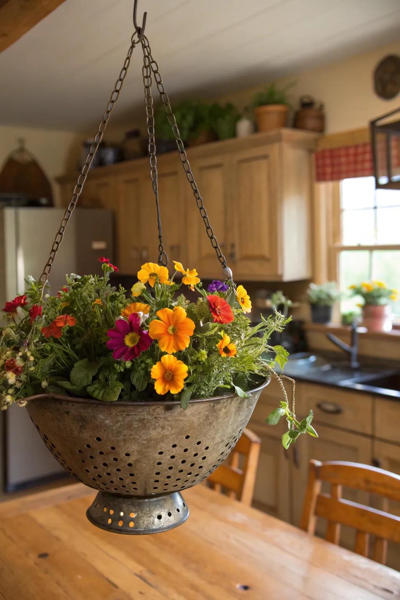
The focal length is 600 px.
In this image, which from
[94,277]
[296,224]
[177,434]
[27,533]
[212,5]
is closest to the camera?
[177,434]

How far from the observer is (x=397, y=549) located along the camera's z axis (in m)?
2.54

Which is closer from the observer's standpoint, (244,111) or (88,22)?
(88,22)

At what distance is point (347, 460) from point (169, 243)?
75.5 inches

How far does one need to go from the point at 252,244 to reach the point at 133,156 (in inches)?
55.3

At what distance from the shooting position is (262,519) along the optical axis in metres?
1.74

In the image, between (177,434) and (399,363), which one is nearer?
(177,434)

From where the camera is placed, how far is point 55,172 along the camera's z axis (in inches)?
198

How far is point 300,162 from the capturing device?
341 centimetres

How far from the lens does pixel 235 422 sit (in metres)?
0.87

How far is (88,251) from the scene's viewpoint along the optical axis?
441cm

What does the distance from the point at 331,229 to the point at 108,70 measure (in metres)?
1.55

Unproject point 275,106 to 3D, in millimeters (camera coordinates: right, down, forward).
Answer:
(426, -1083, 3367)

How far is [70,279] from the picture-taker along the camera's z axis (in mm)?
918

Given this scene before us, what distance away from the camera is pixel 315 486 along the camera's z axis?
176cm

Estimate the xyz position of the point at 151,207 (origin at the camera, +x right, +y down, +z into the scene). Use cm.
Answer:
(-34, -64, 416)

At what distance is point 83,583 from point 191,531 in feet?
1.17

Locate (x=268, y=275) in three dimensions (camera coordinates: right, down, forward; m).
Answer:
(0.39, -0.14, 3.37)

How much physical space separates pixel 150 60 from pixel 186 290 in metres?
2.95

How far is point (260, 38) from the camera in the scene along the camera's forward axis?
2807mm

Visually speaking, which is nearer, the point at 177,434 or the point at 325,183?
the point at 177,434

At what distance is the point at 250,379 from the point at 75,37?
2.36 metres

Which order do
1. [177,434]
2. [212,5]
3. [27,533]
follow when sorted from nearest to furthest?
1. [177,434]
2. [27,533]
3. [212,5]
